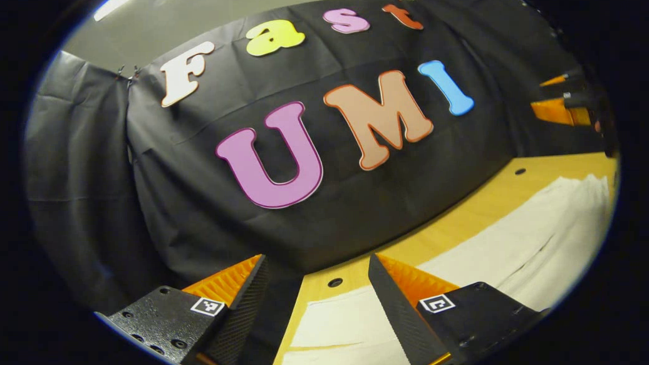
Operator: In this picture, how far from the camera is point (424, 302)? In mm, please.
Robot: Approx. 70 mm
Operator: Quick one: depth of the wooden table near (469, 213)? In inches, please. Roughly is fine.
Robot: Approx. 22 in
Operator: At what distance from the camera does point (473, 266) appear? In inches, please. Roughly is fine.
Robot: Approx. 12 in
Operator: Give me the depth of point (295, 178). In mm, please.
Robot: Approx. 626 mm
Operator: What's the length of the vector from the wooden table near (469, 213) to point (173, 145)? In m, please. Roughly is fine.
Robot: Approx. 1.08 m
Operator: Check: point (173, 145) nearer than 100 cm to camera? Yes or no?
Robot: Yes
